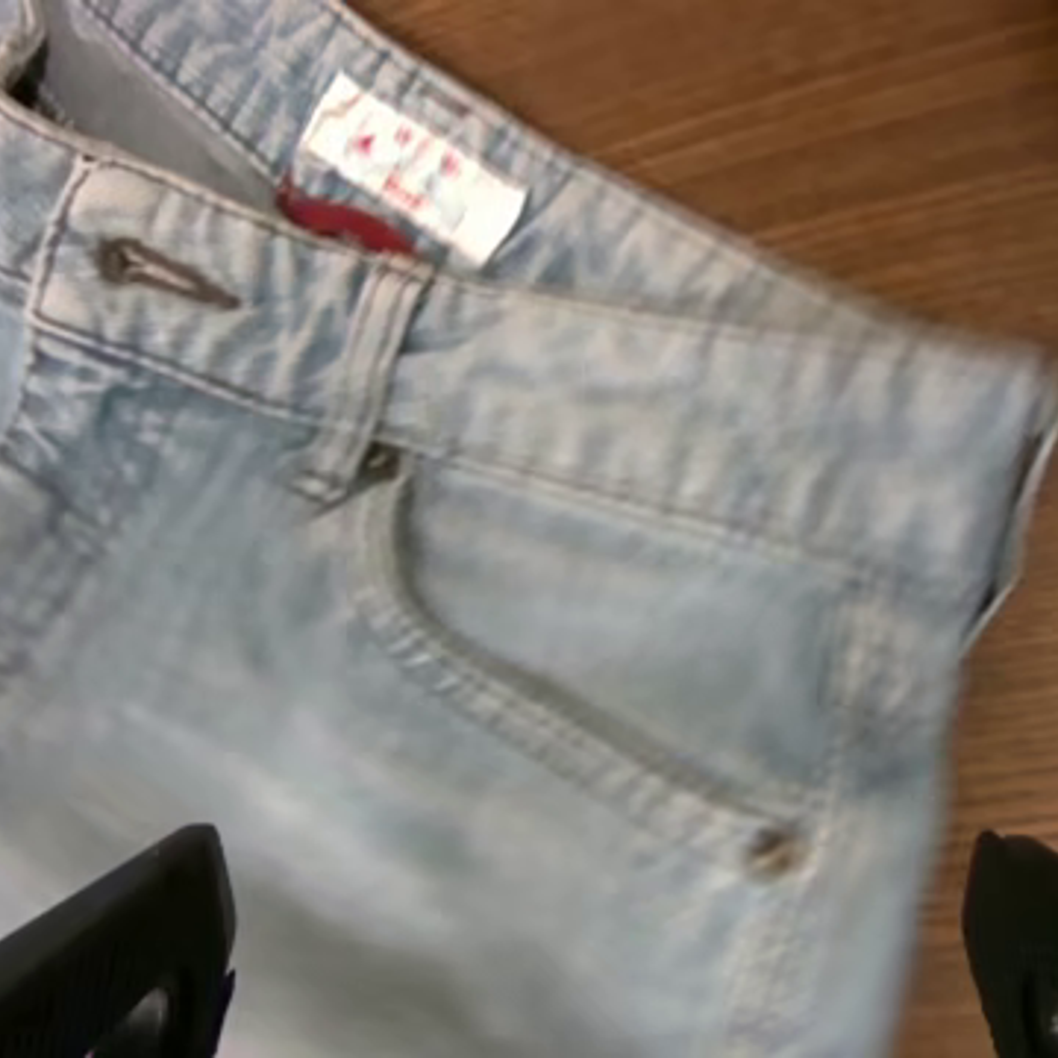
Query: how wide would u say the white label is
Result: 18 mm
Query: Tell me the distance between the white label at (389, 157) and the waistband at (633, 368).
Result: 74 mm
